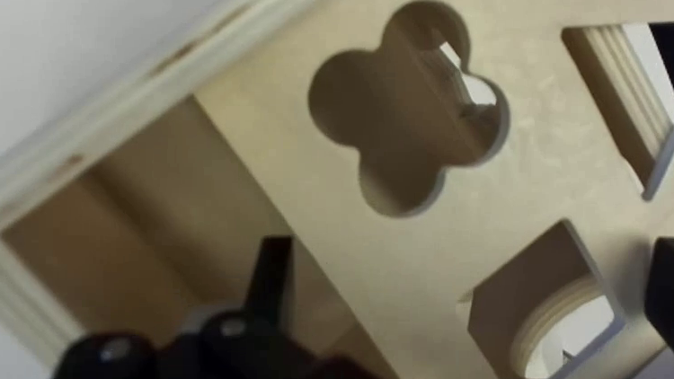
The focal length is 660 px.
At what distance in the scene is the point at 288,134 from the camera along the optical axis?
13.9cm

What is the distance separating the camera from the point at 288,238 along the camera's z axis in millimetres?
152

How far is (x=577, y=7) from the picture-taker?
14.7cm

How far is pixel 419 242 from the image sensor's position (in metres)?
0.151

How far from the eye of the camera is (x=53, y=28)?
0.743 feet

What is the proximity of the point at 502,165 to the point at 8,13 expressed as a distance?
17.2cm

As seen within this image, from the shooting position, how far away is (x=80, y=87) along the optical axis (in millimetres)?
232

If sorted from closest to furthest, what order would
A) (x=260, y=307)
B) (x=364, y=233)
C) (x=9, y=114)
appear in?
(x=260, y=307) → (x=364, y=233) → (x=9, y=114)

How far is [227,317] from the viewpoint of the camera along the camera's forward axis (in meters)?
0.117

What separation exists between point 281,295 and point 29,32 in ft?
0.496

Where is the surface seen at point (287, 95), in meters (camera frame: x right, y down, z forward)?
(-0.010, -0.020, 0.137)

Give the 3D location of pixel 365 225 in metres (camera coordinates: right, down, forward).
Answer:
(0.006, 0.008, 0.147)

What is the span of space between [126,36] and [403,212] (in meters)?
0.134

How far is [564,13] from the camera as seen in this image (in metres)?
0.146

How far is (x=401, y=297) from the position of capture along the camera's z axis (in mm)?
153

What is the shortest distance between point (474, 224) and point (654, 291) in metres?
0.047

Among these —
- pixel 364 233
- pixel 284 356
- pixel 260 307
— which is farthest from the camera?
pixel 364 233

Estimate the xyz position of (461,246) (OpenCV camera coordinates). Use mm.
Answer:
(29, 13, 154)

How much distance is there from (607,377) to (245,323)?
0.102 metres

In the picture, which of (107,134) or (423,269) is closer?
(107,134)

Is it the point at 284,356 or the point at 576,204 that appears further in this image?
the point at 576,204

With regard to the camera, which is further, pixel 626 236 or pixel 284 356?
pixel 626 236
